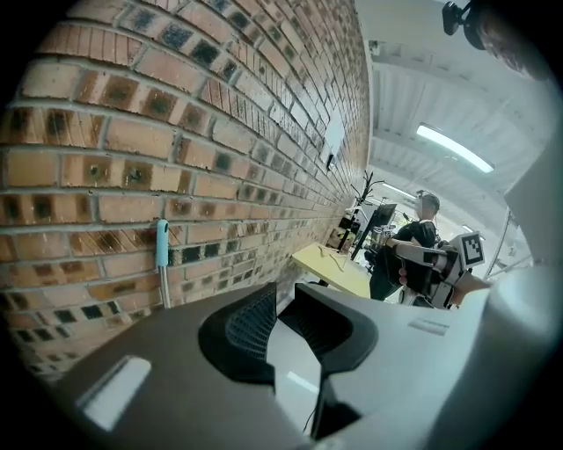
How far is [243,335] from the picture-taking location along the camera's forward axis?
63 mm

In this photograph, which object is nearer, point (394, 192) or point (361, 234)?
point (361, 234)

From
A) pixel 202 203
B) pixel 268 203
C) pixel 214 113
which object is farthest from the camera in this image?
pixel 268 203

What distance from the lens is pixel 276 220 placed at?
1.856ft

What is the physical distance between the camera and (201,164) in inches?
9.13

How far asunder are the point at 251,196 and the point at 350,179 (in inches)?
66.04

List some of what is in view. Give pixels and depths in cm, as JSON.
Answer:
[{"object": "mop", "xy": [162, 256], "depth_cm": 21.0}]

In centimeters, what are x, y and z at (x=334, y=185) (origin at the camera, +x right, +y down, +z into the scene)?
(44.5, -30.9, 108.1)

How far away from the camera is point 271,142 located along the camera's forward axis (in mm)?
351

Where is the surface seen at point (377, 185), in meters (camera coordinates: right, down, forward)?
(2.988, -1.133, 3.602)

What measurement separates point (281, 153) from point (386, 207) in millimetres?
2711

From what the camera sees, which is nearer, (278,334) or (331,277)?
(331,277)

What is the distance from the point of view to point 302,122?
0.408m

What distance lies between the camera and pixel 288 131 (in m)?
0.381

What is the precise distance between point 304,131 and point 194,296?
701 mm

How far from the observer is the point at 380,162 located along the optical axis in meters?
3.044

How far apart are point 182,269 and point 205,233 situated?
11.7 cm

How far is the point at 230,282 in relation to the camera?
1.597 ft
